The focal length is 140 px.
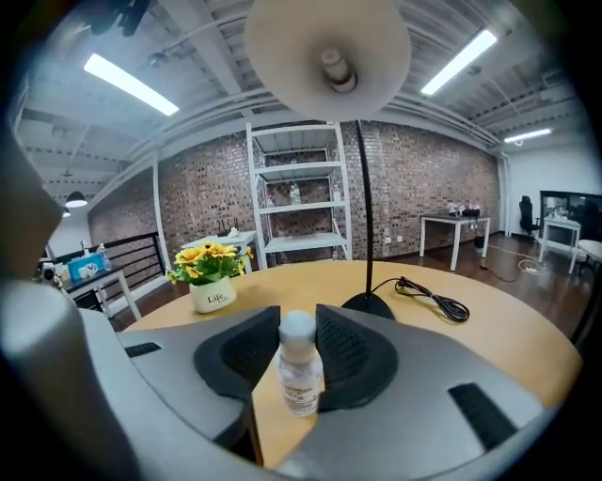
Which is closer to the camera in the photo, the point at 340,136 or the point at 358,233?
the point at 340,136

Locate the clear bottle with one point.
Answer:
(301, 377)

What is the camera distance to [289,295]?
38.3cm

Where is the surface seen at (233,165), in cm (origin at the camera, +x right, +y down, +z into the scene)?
(-102.7, -111.4, 202.5)

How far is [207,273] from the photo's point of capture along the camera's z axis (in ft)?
0.972

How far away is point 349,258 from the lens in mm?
1571

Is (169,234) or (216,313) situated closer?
(216,313)

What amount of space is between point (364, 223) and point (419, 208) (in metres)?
1.169

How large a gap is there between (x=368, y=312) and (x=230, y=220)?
2307 mm

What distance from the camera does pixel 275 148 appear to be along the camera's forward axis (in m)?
1.821

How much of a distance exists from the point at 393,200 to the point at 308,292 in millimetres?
2394

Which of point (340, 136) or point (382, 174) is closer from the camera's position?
point (340, 136)

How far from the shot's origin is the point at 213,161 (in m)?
2.008

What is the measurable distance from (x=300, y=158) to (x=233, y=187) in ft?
3.719

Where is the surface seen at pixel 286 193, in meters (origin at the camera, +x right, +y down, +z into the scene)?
(-0.176, -0.622, 2.070)

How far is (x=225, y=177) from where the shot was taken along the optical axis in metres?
2.055

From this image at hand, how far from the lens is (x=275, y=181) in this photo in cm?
201.7

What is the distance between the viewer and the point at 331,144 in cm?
193.5
